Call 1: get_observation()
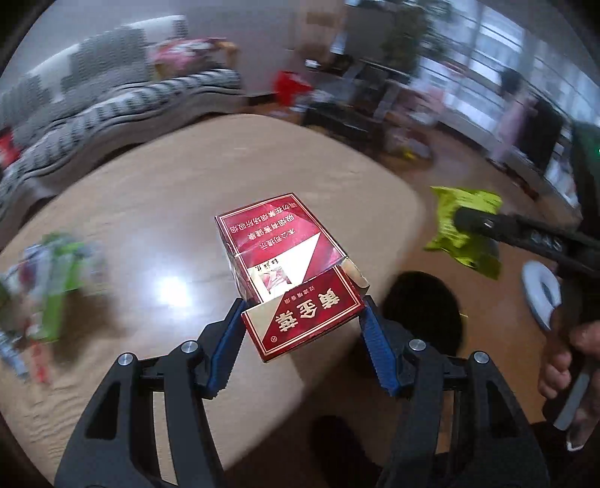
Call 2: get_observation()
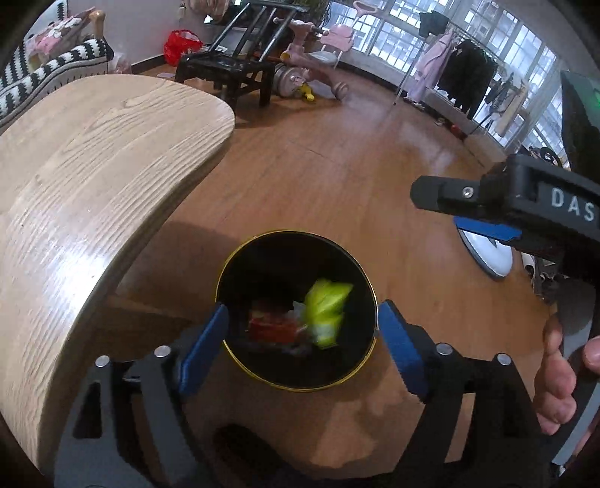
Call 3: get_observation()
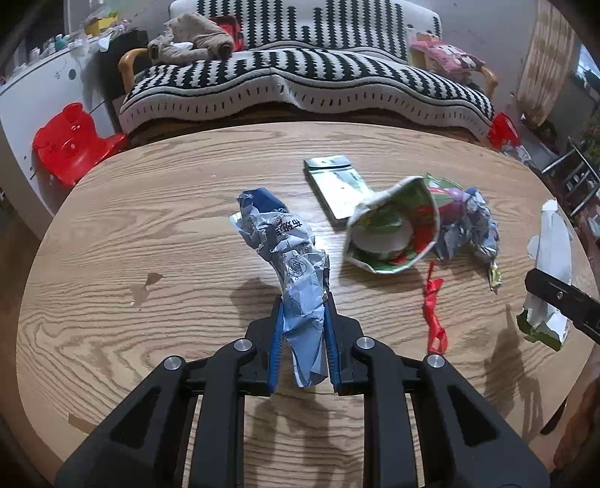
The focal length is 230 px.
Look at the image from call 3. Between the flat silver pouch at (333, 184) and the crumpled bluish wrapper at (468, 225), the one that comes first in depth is the crumpled bluish wrapper.
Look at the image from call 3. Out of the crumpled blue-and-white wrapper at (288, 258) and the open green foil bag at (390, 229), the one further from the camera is the open green foil bag.
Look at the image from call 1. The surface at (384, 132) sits forty-seven inches from the camera.
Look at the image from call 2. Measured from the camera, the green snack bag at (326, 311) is thirteen inches away.
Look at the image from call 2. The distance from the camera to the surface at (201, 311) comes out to twenty inches.
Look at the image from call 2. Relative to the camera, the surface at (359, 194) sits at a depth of thirty-six inches.
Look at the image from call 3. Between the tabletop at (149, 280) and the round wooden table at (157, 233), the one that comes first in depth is the tabletop.
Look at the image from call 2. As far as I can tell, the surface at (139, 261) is twenty inches from the camera.
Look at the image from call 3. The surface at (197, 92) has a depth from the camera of twenty-three inches.
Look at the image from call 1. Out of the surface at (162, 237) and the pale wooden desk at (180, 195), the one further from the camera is the pale wooden desk at (180, 195).
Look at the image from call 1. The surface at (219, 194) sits twelve inches from the camera.
